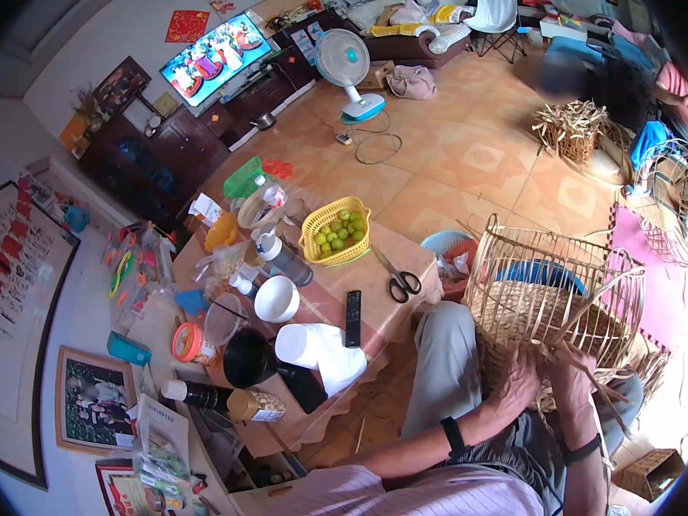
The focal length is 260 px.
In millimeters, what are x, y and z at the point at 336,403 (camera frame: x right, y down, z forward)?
(-18, 395, 639)

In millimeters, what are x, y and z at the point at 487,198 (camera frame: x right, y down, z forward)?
(695, -291, 1121)

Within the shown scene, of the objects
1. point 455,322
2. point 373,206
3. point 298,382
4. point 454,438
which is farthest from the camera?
point 373,206

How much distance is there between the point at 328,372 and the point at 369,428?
1.569 ft

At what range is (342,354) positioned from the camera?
1.894ft

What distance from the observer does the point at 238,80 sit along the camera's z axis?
100.77 inches

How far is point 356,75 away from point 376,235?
105.9cm

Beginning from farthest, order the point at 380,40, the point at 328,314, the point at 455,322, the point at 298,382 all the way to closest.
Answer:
the point at 380,40, the point at 328,314, the point at 298,382, the point at 455,322

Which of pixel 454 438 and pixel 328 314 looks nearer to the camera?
pixel 454 438

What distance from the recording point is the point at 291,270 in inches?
28.54

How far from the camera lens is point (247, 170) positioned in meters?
1.206

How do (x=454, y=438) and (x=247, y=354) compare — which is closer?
(x=454, y=438)

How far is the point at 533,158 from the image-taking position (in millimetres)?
1098

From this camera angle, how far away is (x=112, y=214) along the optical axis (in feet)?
5.489

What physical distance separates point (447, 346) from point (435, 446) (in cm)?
19.8

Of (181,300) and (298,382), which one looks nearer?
(298,382)

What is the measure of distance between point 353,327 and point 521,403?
411 millimetres

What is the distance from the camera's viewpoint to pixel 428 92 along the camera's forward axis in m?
1.706

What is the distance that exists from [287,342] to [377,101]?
1.334 metres

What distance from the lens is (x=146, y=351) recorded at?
2.417 feet

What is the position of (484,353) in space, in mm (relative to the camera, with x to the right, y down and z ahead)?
(292, 193, 461)

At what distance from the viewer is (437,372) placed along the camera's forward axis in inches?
17.56

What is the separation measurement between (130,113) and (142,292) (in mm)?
2277
